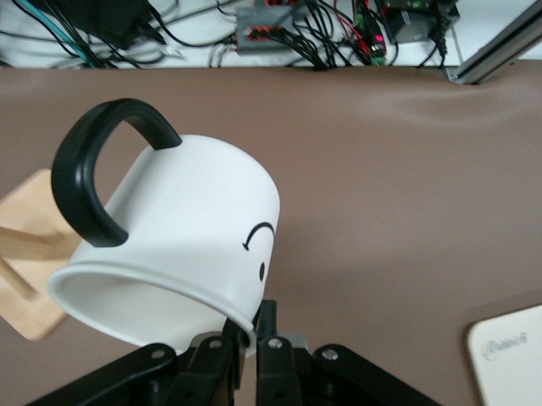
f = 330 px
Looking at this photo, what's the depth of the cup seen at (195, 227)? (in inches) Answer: roughly 5.2 inches
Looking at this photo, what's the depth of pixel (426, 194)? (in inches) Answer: roughly 21.9 inches
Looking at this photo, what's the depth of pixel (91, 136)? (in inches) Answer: roughly 4.3 inches
